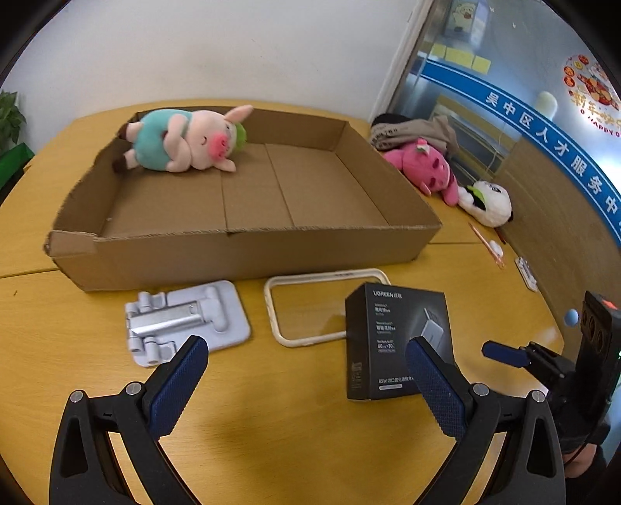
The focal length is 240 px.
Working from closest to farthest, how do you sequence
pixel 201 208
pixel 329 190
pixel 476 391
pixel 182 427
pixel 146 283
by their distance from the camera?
1. pixel 476 391
2. pixel 182 427
3. pixel 146 283
4. pixel 201 208
5. pixel 329 190

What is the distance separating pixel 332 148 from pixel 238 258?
1.387 feet

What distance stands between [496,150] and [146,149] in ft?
3.136

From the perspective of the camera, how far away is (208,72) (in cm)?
58.7

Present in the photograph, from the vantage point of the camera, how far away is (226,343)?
0.604 feet

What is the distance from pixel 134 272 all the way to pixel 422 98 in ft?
3.840

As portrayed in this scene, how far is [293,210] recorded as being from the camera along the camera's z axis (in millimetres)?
326

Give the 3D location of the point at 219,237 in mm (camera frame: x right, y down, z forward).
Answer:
(-64, -22, 167)

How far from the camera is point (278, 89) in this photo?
0.732 metres

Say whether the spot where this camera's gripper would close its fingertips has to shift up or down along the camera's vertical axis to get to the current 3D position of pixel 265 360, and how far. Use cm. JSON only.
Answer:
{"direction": "down", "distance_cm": 4.6}

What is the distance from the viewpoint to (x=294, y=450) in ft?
0.490

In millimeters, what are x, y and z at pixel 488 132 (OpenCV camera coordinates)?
(639, -475, 557)

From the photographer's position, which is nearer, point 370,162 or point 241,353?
point 241,353

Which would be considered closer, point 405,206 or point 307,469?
point 307,469

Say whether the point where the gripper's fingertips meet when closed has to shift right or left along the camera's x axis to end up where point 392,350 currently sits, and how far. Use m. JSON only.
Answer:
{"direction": "right", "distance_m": 0.070}

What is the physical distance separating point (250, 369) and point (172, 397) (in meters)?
0.124

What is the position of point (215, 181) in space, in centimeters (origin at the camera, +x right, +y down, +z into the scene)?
(-13.8, -12.9, 32.4)

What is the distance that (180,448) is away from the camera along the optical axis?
0.124 meters

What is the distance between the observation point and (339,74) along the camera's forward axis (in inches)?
28.65

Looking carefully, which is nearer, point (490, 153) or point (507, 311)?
point (507, 311)

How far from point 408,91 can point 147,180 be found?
1106mm

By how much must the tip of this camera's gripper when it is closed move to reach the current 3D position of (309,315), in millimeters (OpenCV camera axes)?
(3, 14, 104)

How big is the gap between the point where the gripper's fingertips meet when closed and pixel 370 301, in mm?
83

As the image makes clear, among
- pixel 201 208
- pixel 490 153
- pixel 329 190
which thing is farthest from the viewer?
pixel 490 153

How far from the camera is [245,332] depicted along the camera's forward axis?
0.195 metres

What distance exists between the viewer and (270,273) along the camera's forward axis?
240 mm

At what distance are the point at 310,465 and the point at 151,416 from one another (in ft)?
0.500
